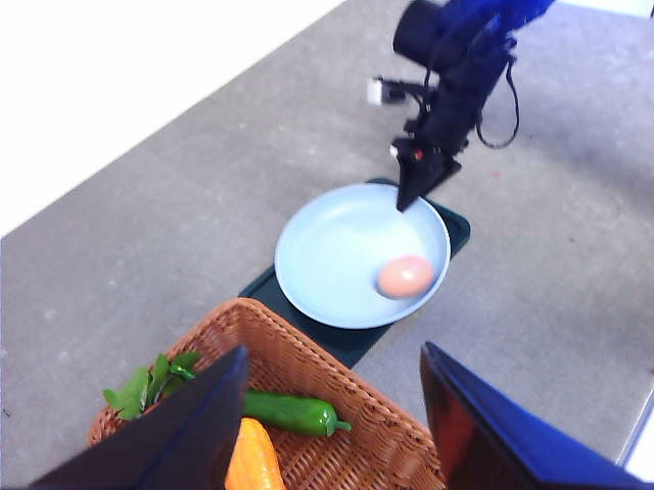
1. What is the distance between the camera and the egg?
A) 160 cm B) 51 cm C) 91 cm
B)
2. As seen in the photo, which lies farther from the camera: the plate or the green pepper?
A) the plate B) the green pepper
A)
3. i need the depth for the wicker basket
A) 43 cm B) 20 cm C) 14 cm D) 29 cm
A)
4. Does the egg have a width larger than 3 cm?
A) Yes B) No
A)
